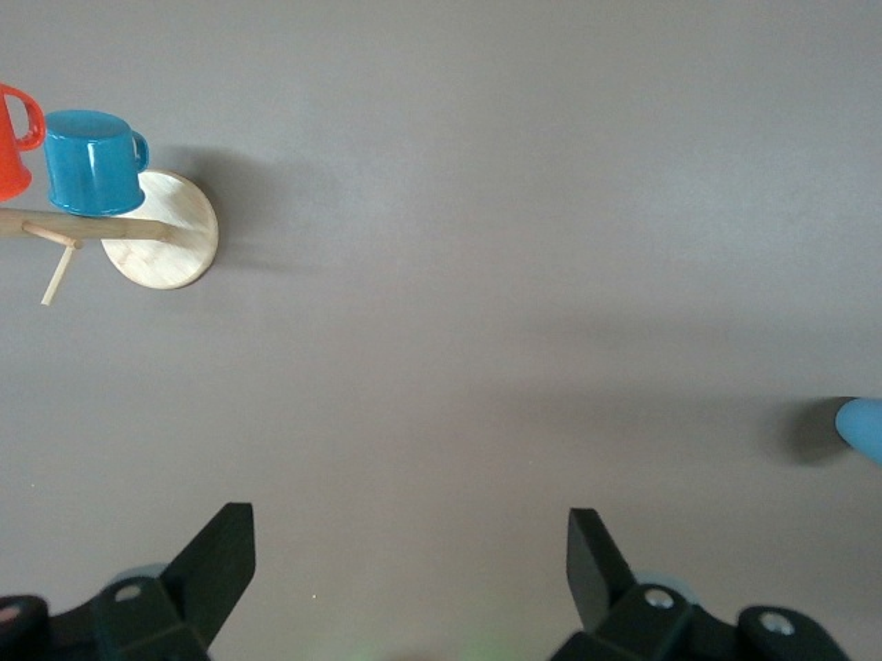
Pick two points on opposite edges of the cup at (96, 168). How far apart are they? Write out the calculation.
Physical span: about 8.8 cm
Edges: (96, 112), (96, 215)
Apparent span = 215 - 112 = 103 px
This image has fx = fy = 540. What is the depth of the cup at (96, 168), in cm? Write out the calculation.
Depth = focal length * physical span / apparent span = 540 * 8.8 / 103 = 46.1 cm
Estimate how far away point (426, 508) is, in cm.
65.1
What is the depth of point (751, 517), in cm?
64.4
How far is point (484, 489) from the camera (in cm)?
64.6
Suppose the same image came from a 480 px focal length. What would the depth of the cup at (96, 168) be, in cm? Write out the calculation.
Depth = focal length * physical span / apparent span = 480 * 8.8 / 103 = 41.0 cm
